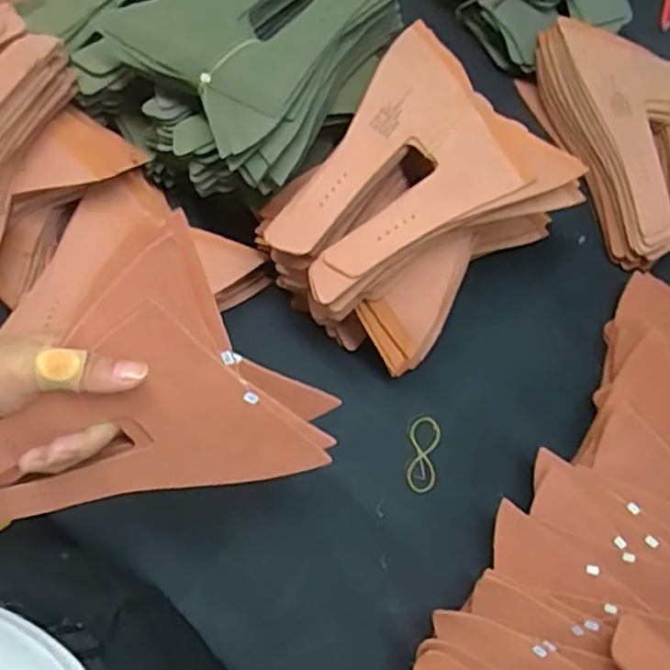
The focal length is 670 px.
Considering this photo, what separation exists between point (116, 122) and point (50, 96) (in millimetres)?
83

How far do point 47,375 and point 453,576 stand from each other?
34.3cm

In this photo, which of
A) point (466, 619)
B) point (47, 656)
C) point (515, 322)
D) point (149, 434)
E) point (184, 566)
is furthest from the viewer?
point (515, 322)

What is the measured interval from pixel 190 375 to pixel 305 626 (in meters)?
0.256

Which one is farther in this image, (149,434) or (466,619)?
(466,619)

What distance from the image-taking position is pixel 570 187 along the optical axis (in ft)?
1.621

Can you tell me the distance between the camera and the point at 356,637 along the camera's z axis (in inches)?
20.03

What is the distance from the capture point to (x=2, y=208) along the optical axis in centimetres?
51.6

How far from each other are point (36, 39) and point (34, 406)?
1.045 ft

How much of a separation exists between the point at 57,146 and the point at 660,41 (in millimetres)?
570

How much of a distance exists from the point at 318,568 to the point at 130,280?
296mm

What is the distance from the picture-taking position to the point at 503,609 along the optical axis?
0.443 metres

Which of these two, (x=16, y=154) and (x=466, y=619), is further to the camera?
(x=16, y=154)

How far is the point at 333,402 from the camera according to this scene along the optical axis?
0.431 meters

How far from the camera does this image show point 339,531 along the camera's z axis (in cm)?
53.5

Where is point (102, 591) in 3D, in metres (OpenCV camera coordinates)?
(-0.145, 0.160, 0.417)

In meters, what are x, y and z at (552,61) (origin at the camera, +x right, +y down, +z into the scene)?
(0.199, -0.250, 0.612)

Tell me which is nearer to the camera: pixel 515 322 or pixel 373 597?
pixel 373 597

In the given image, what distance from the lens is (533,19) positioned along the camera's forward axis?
2.018 feet

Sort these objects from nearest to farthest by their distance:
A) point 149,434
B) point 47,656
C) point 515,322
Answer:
point 47,656 < point 149,434 < point 515,322

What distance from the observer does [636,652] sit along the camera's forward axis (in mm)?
421

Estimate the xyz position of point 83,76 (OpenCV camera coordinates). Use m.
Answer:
(-0.204, -0.210, 0.545)

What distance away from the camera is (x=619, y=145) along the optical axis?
0.587m
